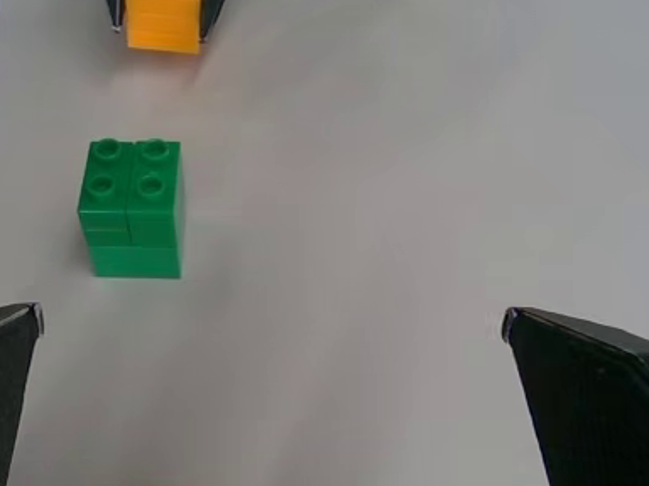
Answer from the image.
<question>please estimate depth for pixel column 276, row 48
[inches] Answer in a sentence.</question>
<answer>Pixel column 276, row 48 appears at a camera distance of 12.5 in.</answer>
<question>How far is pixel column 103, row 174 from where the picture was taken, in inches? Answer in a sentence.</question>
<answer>The camera is separated from pixel column 103, row 174 by 8.1 in.</answer>
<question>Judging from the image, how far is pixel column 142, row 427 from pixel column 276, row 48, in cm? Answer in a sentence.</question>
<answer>In the real scene, pixel column 142, row 427 and pixel column 276, row 48 are separated by 19.3 cm, point to point.</answer>
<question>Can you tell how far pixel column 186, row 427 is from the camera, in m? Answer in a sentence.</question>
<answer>Pixel column 186, row 427 lies at roughly 0.199 m from the camera.</answer>
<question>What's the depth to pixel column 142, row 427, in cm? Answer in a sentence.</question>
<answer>Measured from the camera, pixel column 142, row 427 is 19.7 cm away.</answer>
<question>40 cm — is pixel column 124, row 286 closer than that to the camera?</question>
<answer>Yep.</answer>
